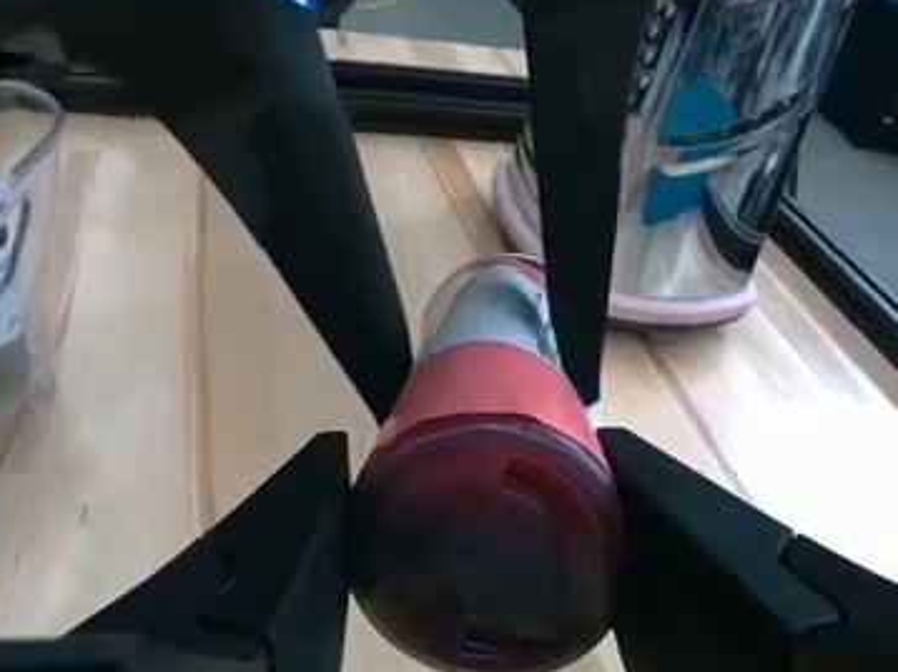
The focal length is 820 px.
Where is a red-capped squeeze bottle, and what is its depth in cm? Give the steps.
Pixel: (485, 510)
Edges: (364, 467), (608, 467)
Size in pixels = 608 − 364 = 244 px
True size ≈ 2.8 cm
Distance from the camera = focal length × true size / size in pixels = 820 × 2.8 / 244 = 9.4 cm
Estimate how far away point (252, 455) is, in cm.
30.1
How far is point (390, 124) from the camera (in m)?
0.53
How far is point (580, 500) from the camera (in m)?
0.09
